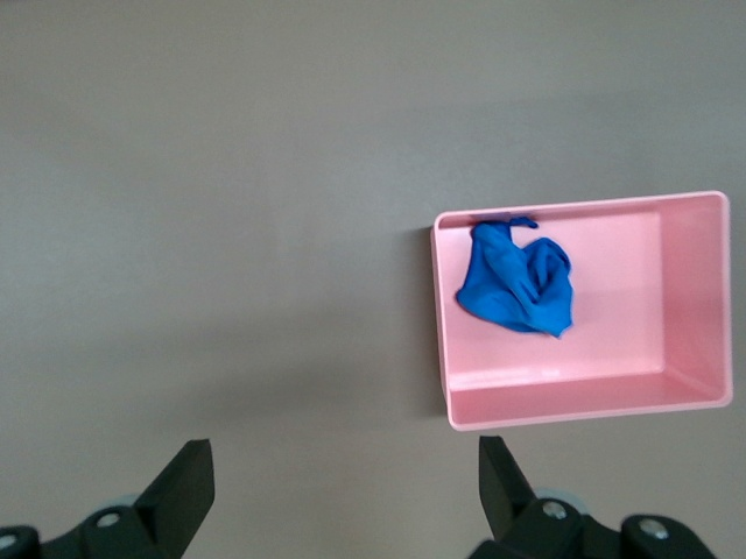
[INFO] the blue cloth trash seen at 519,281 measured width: 12.6 cm.
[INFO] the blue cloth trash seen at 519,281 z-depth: 52.5 cm.
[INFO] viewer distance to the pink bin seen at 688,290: 54.9 cm.
